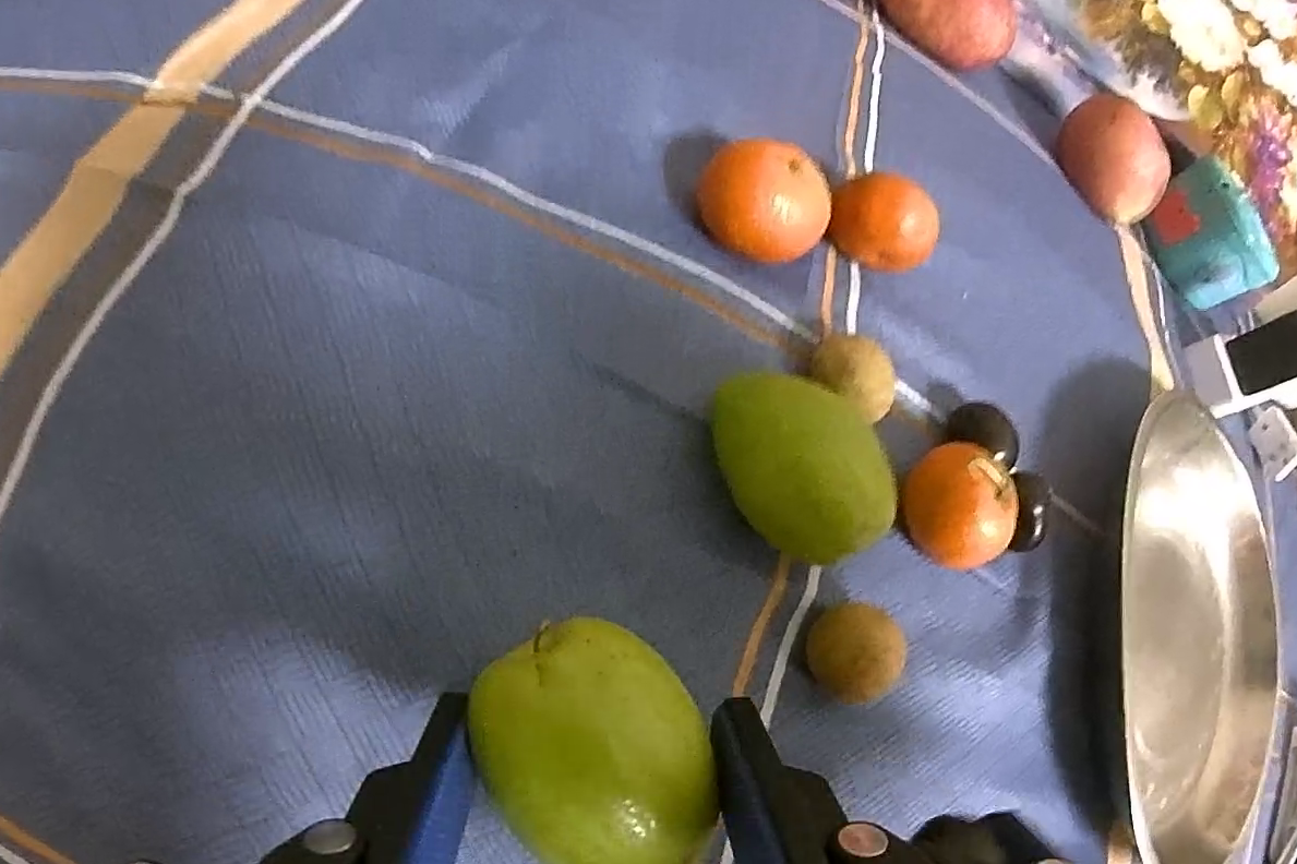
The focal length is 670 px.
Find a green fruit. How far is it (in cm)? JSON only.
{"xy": [590, 739], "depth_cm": 9.8}
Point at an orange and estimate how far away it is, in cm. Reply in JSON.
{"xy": [760, 192], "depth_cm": 16.3}
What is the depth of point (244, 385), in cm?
14.2
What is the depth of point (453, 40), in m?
0.176
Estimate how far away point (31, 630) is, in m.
0.116
